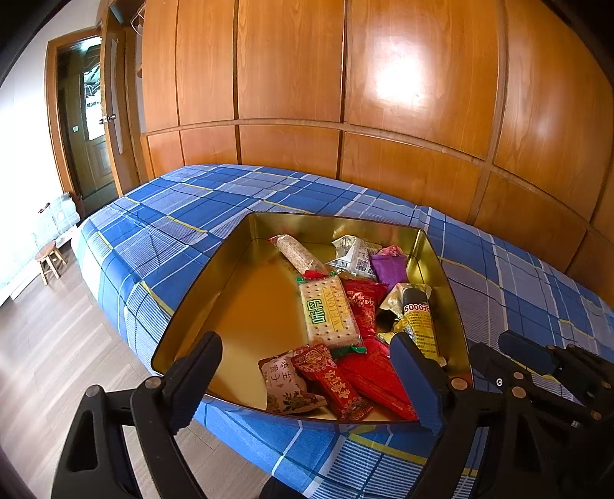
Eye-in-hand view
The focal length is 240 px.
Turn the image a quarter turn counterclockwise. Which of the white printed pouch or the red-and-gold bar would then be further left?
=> the white printed pouch
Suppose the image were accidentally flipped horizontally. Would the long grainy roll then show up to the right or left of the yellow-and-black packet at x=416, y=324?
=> right
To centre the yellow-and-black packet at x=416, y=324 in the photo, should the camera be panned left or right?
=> right
